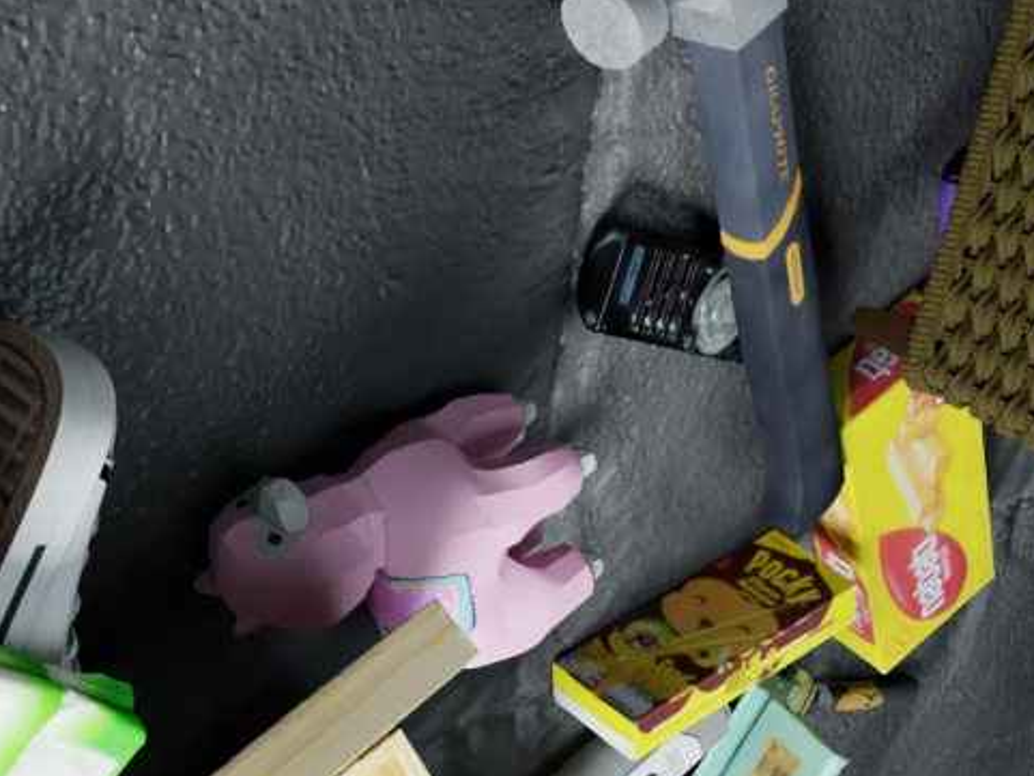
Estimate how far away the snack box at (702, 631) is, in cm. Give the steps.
Edge pixels: (578, 723), (830, 566)
Actual span ≈ 14.4 cm
Span in the image = sqrt((830 - 578)^2 + (723 - 566)^2) = 297 px
Focal length ≈ 1970 px
Distance from the camera = focal length * actual span / span in the image = 1970 * 14.4 / 297 = 95.5 cm
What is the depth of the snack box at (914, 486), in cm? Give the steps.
Edge pixels: (861, 340), (888, 672)
Actual span ≈ 17.3 cm
Span in the image = sqrt((888 - 861)^2 + (672 - 340)^2) = 333 px
Distance from the camera = focal length * actual span / span in the image = 1970 * 17.3 / 333 = 102.3 cm
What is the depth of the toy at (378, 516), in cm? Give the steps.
Edge pixels: (231, 611), (596, 457)
Actual span ≈ 15.5 cm
Span in the image = sqrt((596 - 231)^2 + (611 - 457)^2) = 396 px
Distance from the camera = focal length * actual span / span in the image = 1970 * 15.5 / 396 = 77.1 cm
